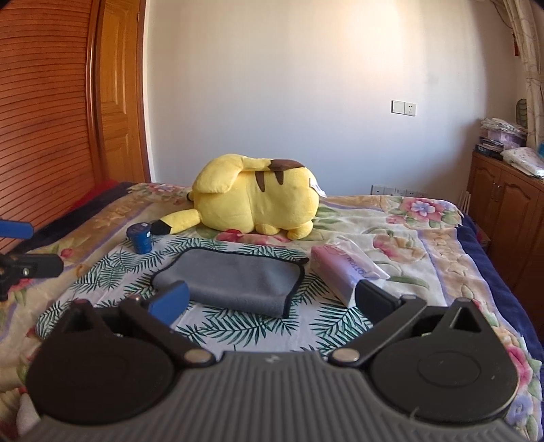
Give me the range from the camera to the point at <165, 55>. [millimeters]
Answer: about 1504 mm
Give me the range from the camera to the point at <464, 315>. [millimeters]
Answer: about 67 mm
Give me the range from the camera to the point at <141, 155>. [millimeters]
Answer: about 1778 mm
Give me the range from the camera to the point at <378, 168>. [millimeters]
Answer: about 1570 mm
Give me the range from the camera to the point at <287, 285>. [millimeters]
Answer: about 488 mm
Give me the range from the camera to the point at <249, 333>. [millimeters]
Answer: about 391 mm
